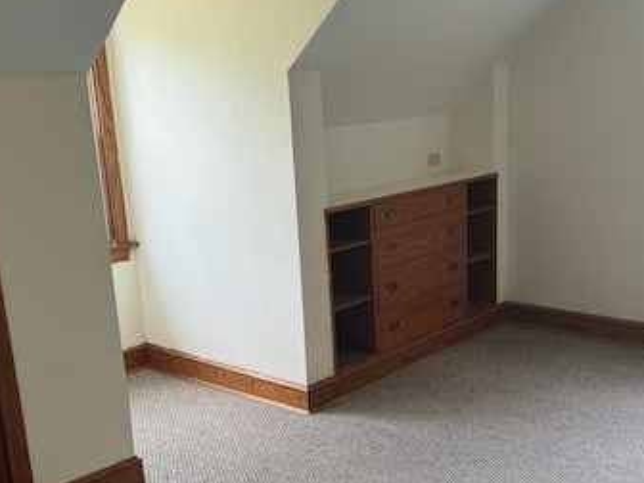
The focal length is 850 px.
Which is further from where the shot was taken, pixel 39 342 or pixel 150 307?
pixel 150 307

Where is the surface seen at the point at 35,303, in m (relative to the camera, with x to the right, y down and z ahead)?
(-0.91, 0.20, 2.78)

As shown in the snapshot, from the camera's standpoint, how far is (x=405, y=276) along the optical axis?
4.17 meters

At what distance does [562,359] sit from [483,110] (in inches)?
55.3

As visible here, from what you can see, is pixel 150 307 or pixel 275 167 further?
pixel 150 307

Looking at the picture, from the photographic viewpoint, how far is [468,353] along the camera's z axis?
4380 mm

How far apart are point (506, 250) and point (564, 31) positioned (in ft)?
4.00

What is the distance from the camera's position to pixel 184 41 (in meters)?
3.86

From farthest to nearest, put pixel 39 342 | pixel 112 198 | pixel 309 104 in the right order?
pixel 112 198 > pixel 309 104 > pixel 39 342

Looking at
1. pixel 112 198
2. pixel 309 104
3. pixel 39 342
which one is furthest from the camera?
pixel 112 198

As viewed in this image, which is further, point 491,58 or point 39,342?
point 491,58

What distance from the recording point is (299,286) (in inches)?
144

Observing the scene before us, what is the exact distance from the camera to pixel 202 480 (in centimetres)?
314

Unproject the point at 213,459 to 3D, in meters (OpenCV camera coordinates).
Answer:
(-0.42, 0.85, 3.32)

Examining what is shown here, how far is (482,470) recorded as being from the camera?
3062mm

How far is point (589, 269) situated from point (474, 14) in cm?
151

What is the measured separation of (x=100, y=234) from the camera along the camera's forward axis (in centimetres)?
292

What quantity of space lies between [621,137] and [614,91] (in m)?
0.23

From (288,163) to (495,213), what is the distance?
1619 millimetres

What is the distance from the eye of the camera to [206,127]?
12.6ft

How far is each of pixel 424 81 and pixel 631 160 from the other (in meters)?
1.12

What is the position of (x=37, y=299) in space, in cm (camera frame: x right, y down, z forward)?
(-90, 19, 278)

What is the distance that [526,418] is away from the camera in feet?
11.5
